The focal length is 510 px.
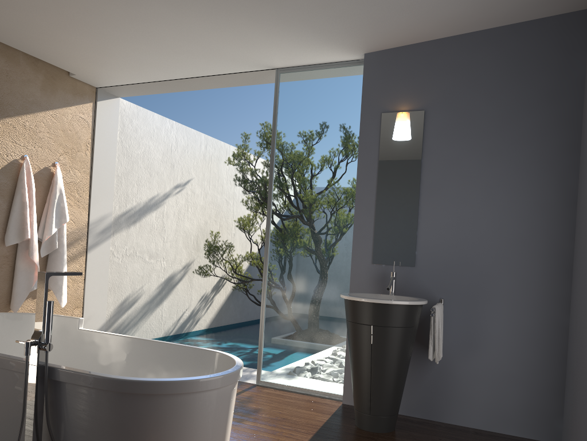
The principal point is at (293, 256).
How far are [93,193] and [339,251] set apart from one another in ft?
10.0

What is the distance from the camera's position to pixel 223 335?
25.6 ft

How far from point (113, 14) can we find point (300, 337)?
10.1ft

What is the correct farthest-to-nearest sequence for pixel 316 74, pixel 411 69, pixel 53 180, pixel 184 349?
pixel 53 180
pixel 316 74
pixel 411 69
pixel 184 349

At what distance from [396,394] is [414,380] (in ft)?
1.66

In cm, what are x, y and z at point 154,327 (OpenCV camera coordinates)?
(-189, 95, 690)

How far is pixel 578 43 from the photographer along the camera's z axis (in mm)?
3675

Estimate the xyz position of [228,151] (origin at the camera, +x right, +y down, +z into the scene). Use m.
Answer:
(-1.07, -1.73, 8.33)

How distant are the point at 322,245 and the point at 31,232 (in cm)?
284

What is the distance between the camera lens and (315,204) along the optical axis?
182 inches

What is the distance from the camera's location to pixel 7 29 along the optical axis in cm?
429

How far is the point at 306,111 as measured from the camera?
4.68 meters

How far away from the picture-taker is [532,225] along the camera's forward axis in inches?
149

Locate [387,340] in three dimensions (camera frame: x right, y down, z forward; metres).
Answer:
(0.66, 0.58, 3.56)

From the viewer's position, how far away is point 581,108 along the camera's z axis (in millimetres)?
3660

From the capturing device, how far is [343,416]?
4.01 meters

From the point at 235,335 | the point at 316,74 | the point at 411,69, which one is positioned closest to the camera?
the point at 411,69

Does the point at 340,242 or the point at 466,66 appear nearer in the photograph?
the point at 466,66

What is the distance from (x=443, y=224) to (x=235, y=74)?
8.40ft

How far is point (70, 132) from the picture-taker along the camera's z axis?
546cm

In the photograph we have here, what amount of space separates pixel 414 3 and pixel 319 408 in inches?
124

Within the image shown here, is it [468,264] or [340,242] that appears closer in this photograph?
[468,264]

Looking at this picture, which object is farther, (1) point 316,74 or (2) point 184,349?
(1) point 316,74
